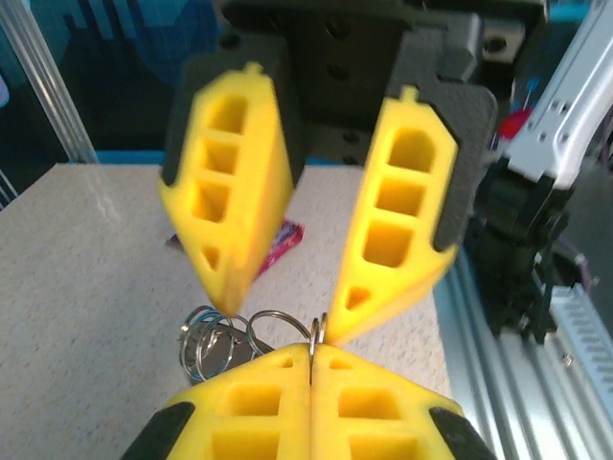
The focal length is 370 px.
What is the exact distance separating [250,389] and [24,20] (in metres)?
0.83

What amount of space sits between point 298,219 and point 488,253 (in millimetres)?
270

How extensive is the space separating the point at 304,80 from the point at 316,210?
474mm

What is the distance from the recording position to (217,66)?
10.2 cm

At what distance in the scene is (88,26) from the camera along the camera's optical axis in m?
0.65

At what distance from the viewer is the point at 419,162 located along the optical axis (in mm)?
97

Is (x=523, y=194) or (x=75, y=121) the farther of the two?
(x=75, y=121)

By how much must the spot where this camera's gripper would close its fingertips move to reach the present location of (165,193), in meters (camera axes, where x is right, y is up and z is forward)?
(-0.039, 0.044, 0.006)

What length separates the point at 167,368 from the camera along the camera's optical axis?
39.6cm

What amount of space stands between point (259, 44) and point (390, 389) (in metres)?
0.09

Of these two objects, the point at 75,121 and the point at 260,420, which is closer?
the point at 260,420

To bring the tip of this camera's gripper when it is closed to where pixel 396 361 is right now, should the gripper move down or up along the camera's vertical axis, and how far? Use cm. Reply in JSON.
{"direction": "down", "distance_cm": 10.4}

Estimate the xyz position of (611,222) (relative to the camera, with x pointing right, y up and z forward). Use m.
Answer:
(0.445, 0.010, 0.538)

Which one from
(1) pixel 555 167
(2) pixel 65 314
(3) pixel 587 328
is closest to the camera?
(1) pixel 555 167

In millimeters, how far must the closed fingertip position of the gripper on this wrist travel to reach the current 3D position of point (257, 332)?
348

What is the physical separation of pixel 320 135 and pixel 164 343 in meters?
0.36

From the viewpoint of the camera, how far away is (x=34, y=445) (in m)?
0.34

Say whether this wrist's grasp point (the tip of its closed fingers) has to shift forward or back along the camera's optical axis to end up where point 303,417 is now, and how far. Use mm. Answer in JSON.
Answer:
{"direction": "back", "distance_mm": 31}

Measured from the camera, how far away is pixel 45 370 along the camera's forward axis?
40.1 cm

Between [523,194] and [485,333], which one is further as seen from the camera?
[485,333]

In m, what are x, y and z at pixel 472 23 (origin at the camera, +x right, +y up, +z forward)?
(0.042, 0.052, 0.093)

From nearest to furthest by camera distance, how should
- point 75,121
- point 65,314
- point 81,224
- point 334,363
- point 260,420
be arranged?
point 260,420
point 334,363
point 65,314
point 81,224
point 75,121

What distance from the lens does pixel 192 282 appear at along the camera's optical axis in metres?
0.49

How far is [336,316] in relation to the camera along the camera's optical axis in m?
0.09

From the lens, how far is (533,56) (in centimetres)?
10.8

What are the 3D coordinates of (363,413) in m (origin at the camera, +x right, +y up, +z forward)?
(0.011, -0.037, 0.074)

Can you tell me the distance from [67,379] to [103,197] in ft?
1.16
